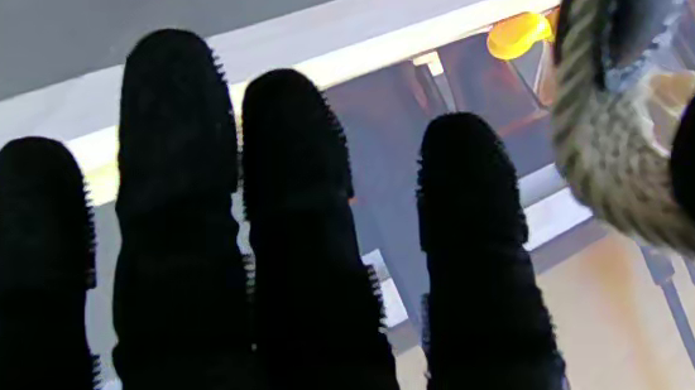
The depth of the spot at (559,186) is 486 mm.
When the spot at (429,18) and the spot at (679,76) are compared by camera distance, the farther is the spot at (679,76).
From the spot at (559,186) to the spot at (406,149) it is 120 mm.
